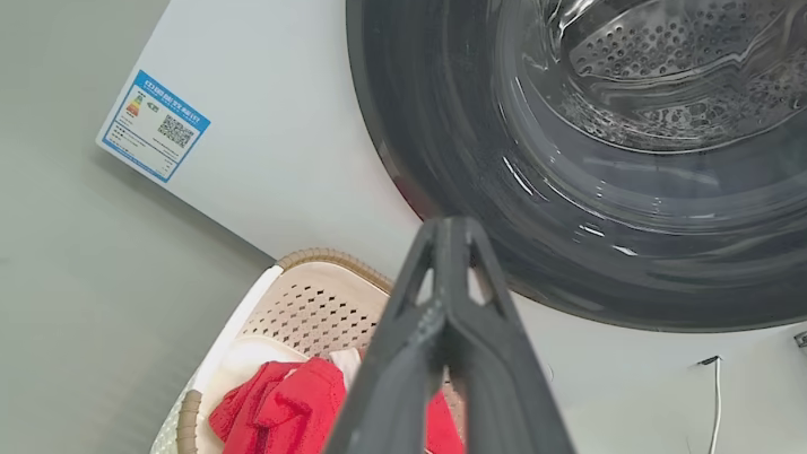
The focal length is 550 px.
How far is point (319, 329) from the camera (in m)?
0.535
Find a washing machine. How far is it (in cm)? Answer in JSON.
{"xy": [720, 29], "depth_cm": 39.6}
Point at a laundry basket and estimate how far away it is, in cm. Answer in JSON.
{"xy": [313, 303], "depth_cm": 51.4}
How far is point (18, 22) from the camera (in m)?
0.566
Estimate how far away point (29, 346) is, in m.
0.435
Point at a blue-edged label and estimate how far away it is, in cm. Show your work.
Position in the image: (157, 125)
Opposite edges: (121, 105), (188, 153)
Size in pixels = sqrt((188 - 121)^2 + (153 - 105)^2) = 82 px
Actual size: about 7.0 cm
Distance from the camera = focal length * actual size / size in pixels = 550 * 7.0 / 82 = 47.0 cm
